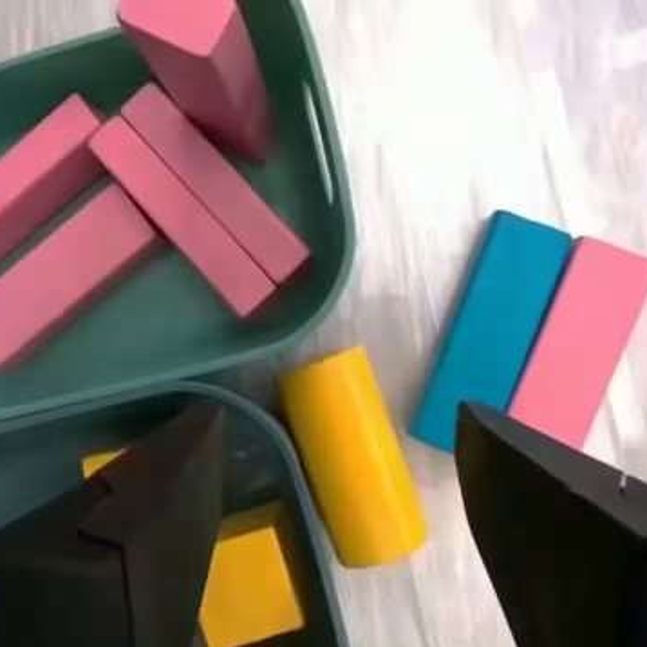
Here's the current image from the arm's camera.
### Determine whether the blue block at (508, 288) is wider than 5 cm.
no

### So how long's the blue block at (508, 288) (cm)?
~7.5 cm

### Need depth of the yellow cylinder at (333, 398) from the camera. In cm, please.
~17.1 cm

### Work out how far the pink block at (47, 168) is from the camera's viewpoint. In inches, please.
~7.2 in

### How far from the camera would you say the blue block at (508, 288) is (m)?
~0.179 m

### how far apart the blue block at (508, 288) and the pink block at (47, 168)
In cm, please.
~14.7 cm

